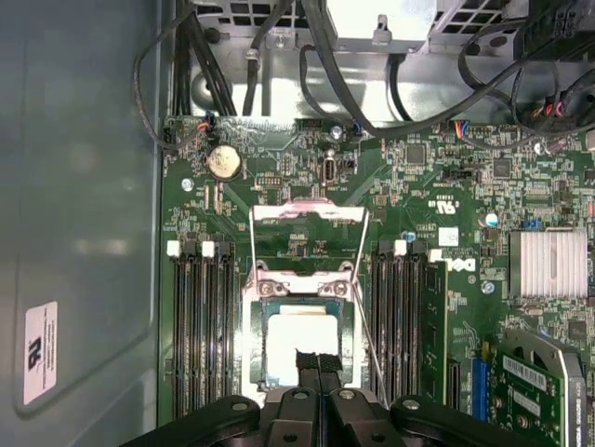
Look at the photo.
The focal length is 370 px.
Please report the distance between the lens and the green motherboard at (446, 186). 241mm.
Give me the direct distance from the cpu at (299, 336) to pixel (420, 403). 126mm.
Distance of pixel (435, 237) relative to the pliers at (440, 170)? Not in frame.
Pixel (271, 218) to pixel (327, 152), how far? 54mm.
Find a socket. Give the pixel, then the depth in mm. (346, 321), 235mm
